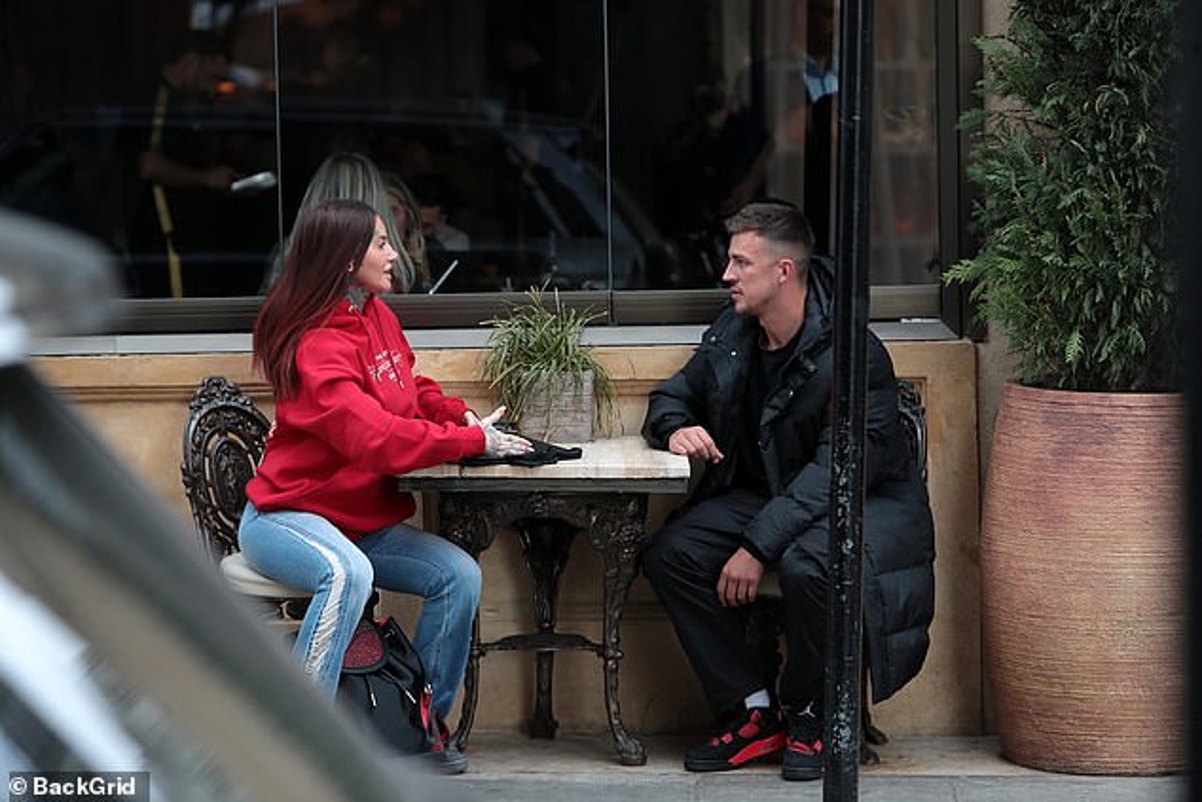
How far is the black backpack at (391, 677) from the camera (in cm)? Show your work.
Endpoints: (392, 616), (400, 754)
Physical size ≈ 35.2 cm
Size in pixels = √((400 − 392)² + (754 − 616)²) = 138 px
Focal length ≈ 3970 px
Depth = focal length × physical size / size in pixels = 3970 × 35.2 / 138 = 1012.6 cm
